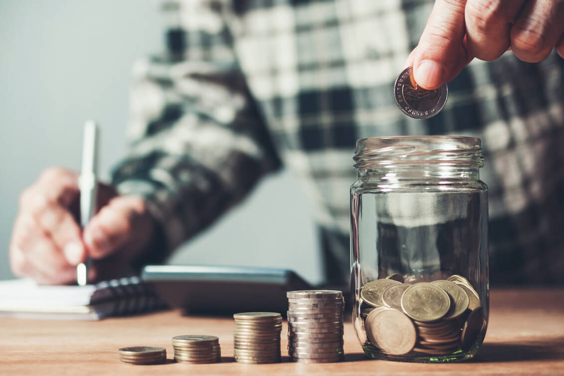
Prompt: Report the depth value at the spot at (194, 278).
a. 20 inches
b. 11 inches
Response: a

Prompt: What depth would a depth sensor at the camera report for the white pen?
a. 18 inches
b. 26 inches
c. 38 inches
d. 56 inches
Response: b

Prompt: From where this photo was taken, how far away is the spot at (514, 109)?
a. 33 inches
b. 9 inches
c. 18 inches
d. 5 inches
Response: a

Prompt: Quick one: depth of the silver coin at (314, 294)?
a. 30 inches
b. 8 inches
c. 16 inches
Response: c

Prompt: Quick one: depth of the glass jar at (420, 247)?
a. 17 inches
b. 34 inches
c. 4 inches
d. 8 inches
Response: a

